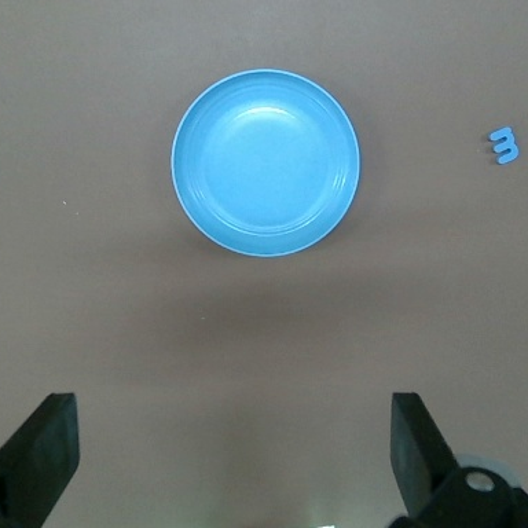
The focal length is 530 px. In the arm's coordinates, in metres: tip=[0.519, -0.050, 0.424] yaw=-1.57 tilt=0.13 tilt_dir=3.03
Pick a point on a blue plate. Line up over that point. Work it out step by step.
Blue plate: at (267, 153)
Going straight down, the gripper lands at: (265, 178)
Offset right in the image ≈ 0.003 m
Offset up in the image ≈ 0.027 m
Image right, in the arm's axes = (cos(yaw), sin(yaw)) = (cos(-1.57), sin(-1.57)) = (0.001, -1.000)
Image up, in the arm's axes = (-sin(yaw), cos(yaw)) = (1.000, 0.001)
Move = offset right × image right + offset up × image up = 0.003 × (0.001, -1.000) + 0.027 × (1.000, 0.001) = (0.027, -0.003) m
Goal = tip + move = (0.519, -0.050) + (0.027, -0.003) = (0.546, -0.053) m
Distance to move = √(0.027² + (-0.003)²) = 0.027 m
Lined up before moving (within 0.02 m)? 0.027 ≥ 0.02, so no
